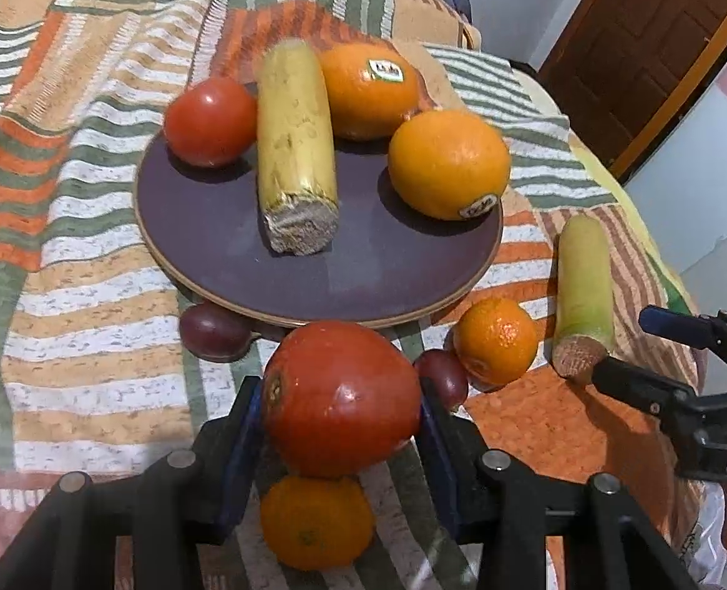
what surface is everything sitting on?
It's a striped, patchwork-patterned cloth.
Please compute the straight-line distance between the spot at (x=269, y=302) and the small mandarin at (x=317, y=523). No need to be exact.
Roughly 84 millimetres.
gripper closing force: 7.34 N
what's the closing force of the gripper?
7.34 N
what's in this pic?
A gripper holds a red tomato in front of a dark round plate of produce, with more pieces lying on a striped cloth.
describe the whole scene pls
A black gripper has a round red tomato between its fingers, with a small orange citrus fruit just below it. Behind it, a dark plate holds another red tomato, a pale yellow-green cut stalk and two orange fruits with stickers. Around the plate on the striped cloth are dark reddish grape-like fruits, another small orange citrus and a second cut stalk, with part of another gripper at the right edge.
